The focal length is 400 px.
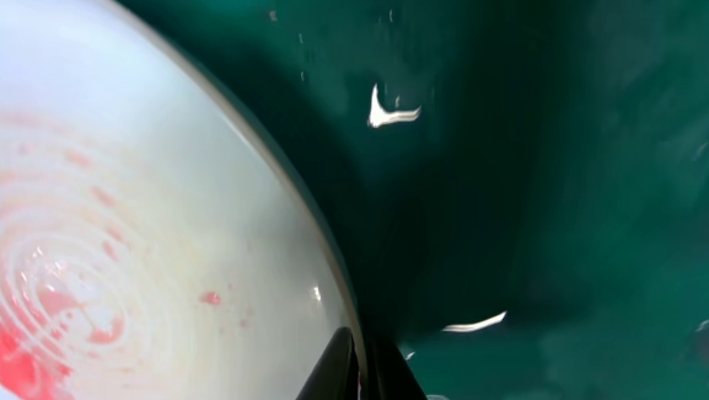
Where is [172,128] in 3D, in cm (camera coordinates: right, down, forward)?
(-4.0, -1.6, 8.9)

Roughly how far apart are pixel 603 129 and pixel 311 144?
2.19 inches

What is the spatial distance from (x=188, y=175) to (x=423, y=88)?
56 mm

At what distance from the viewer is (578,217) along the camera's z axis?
0.255 feet

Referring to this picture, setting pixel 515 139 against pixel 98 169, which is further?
pixel 98 169

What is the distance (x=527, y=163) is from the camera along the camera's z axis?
0.08 m

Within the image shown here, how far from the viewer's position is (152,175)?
0.310 ft

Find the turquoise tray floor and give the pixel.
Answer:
(586, 169)

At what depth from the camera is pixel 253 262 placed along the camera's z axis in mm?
97

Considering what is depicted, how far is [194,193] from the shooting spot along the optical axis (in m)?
0.09

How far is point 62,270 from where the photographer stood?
0.11 meters

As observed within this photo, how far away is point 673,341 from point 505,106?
0.204 feet

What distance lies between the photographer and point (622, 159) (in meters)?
0.07

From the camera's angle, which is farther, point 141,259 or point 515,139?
point 141,259

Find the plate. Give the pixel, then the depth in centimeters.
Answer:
(118,230), 10.3 centimeters

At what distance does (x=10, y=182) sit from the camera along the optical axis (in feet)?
0.35

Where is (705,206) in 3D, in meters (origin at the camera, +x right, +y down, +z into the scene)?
(0.064, 0.001, 0.071)
